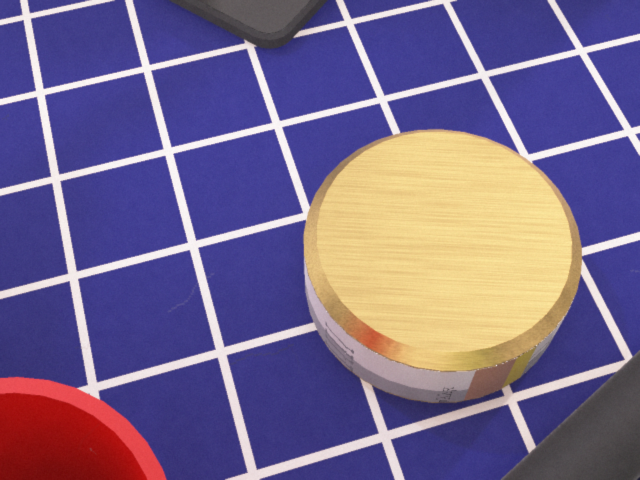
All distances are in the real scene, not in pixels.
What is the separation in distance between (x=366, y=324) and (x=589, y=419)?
0.225ft

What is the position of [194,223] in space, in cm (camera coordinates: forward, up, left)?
(30.6, 0.6, 4.4)

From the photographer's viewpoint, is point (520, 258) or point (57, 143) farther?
point (57, 143)

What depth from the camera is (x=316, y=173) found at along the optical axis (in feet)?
1.04

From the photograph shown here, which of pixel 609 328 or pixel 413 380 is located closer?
pixel 413 380

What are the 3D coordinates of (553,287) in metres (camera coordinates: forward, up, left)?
(0.254, -0.014, -0.068)

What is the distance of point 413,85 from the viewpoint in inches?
13.25

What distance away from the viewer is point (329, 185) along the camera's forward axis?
27.2 centimetres

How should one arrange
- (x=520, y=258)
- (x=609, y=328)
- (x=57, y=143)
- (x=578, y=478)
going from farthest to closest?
(x=57, y=143), (x=609, y=328), (x=520, y=258), (x=578, y=478)

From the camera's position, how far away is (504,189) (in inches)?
10.66

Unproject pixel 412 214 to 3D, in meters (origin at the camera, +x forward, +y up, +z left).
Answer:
(0.266, 0.008, -0.028)

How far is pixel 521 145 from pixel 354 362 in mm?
112

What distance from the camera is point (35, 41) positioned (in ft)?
1.15

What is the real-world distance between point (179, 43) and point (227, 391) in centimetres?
14.9

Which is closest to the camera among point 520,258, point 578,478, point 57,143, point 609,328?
point 578,478

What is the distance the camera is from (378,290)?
0.831 ft

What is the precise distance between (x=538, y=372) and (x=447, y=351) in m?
0.05

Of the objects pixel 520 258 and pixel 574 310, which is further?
pixel 574 310

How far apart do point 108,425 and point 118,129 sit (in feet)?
0.63

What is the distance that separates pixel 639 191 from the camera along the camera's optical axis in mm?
312

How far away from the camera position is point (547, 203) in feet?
0.88

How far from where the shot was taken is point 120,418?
15.6 centimetres

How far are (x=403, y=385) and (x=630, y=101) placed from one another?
153 mm
